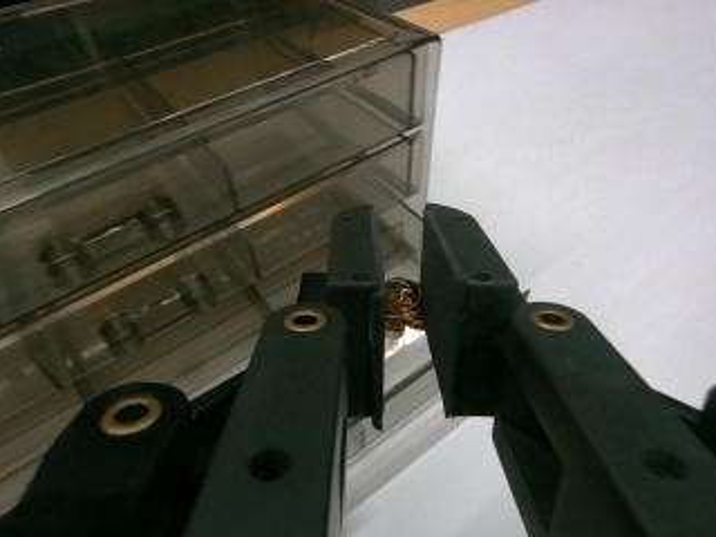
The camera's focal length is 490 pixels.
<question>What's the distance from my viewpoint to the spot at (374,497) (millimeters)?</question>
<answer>166 mm.</answer>
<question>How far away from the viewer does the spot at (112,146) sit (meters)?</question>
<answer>0.125 m.</answer>
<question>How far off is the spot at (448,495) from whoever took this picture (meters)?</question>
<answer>0.166 m.</answer>
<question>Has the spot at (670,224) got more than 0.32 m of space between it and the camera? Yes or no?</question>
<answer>No.</answer>
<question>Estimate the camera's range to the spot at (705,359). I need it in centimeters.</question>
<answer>19.5 cm.</answer>
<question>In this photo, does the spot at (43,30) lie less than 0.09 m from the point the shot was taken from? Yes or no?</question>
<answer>No.</answer>
